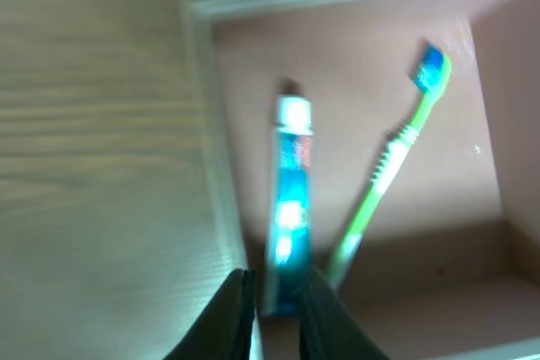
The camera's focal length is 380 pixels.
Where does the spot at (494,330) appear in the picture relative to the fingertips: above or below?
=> below
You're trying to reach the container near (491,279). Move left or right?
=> right
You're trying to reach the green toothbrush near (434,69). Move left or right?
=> right
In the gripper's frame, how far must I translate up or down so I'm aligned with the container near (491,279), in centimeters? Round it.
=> down 13 centimeters
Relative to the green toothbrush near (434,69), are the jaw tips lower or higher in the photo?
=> lower
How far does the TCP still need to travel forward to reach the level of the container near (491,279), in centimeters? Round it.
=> about 13 centimeters
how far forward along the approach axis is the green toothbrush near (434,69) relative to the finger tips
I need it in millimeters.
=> about 197 millimeters
